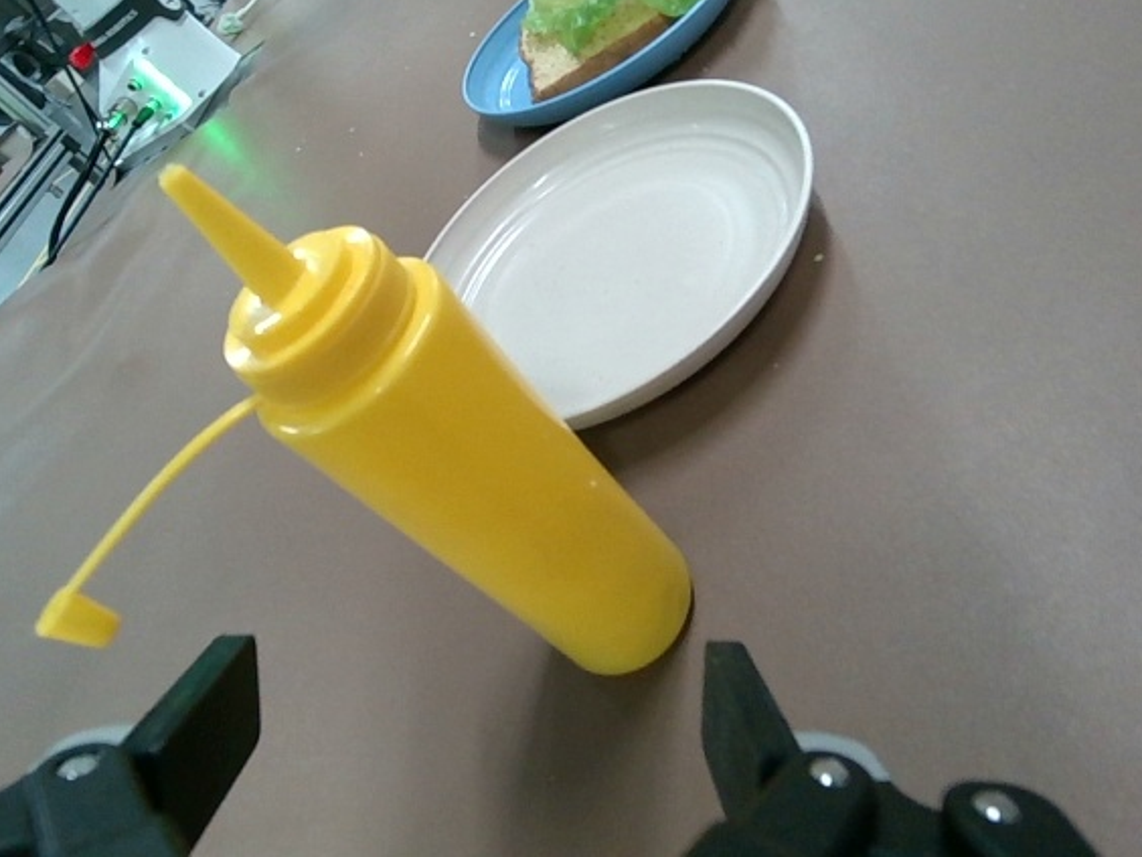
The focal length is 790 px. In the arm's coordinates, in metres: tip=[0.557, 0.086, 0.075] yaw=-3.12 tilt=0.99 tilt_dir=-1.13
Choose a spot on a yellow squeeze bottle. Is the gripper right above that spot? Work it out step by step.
Yellow squeeze bottle: pixel (375, 375)
Going straight down, the gripper lands at: (648, 756)
Gap right in the image ≈ 0.013 m, after correcting for the viewing angle (in raw pixels, the point is left of the landing spot)
Gap up in the image ≈ 0.030 m
Image right, in the arm's axes = (cos(yaw), sin(yaw)) = (cos(-3.12), sin(-3.12)) = (-1.000, -0.022)
Image up, in the arm's axes = (-sin(yaw), cos(yaw)) = (0.022, -1.000)
Move = gap right × image right + gap up × image up = 0.013 × (-1.000, -0.022) + 0.030 × (0.022, -1.000) = (-0.012, -0.030) m
Target = tip + move = (0.557, 0.086) + (-0.012, -0.030) = (0.545, 0.056) m
Distance to move = √((-0.012)² + (-0.030)²) = 0.032 m
Lined up (within 0.02 m)? 0.032 ≥ 0.02, so no
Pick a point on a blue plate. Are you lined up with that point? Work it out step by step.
Blue plate: pixel (497, 82)
Going straight down, the gripper lands at: (648, 756)
Gap right in the image ≈ -0.058 m
Gap up in the image ≈ 0.431 m
Image right, in the arm's axes = (cos(yaw), sin(yaw)) = (cos(-3.12), sin(-3.12)) = (-1.000, -0.022)
Image up, in the arm's axes = (-sin(yaw), cos(yaw)) = (0.022, -1.000)
Move = gap right × image right + gap up × image up = -0.058 × (-1.000, -0.022) + 0.431 × (0.022, -1.000) = (0.067, -0.430) m
Target = tip + move = (0.557, 0.086) + (0.067, -0.430) = (0.624, -0.344) m
Distance to move = √(0.067² + (-0.430)²) = 0.435 m
Lined up (within 0.02 m)? 0.435 ≥ 0.02, so no
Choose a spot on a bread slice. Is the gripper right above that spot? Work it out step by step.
Bread slice: pixel (636, 25)
Going straight down, the gripper lands at: (648, 756)
Gap right in the image ≈ 0.044 m
Gap up in the image ≈ 0.380 m
Image right, in the arm's axes = (cos(yaw), sin(yaw)) = (cos(-3.12), sin(-3.12)) = (-1.000, -0.022)
Image up, in the arm's axes = (-sin(yaw), cos(yaw)) = (0.022, -1.000)
Move = gap right × image right + gap up × image up = 0.044 × (-1.000, -0.022) + 0.380 × (0.022, -1.000) = (-0.036, -0.381) m
Target = tip + move = (0.557, 0.086) + (-0.036, -0.381) = (0.521, -0.295) m
Distance to move = √((-0.036)² + (-0.381)²) = 0.383 m
Lined up (within 0.02 m)? 0.383 ≥ 0.02, so no
